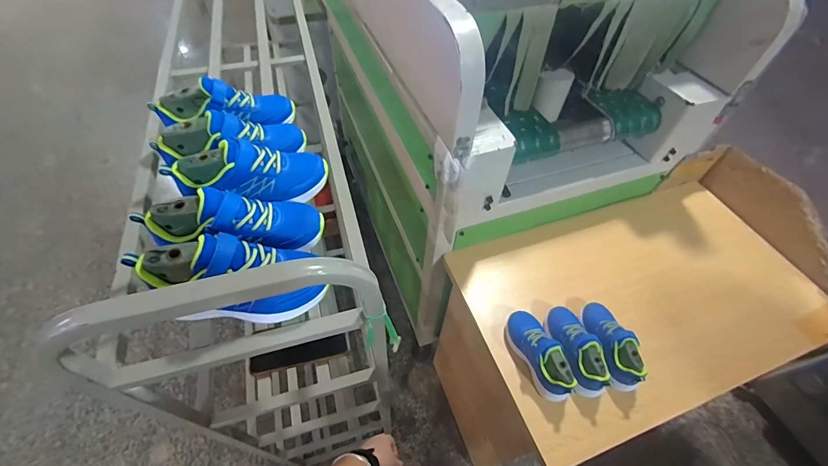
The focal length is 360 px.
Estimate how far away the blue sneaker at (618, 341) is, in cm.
71.1
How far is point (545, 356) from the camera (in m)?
0.654
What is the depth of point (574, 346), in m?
0.664
